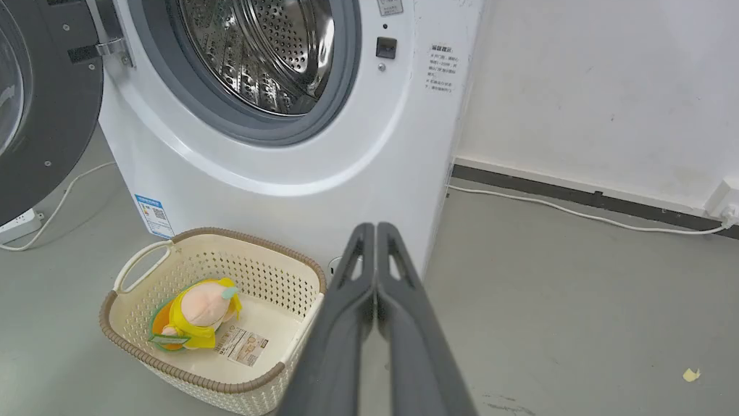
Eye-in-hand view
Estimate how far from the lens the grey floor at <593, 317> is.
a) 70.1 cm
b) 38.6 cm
a
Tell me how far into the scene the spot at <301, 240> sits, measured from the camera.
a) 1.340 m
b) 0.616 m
b
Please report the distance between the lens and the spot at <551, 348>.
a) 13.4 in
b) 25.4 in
b
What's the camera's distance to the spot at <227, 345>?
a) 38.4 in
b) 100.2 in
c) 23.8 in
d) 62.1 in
c
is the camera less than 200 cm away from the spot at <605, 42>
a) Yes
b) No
a
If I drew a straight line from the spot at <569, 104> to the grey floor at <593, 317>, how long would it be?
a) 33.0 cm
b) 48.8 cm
b
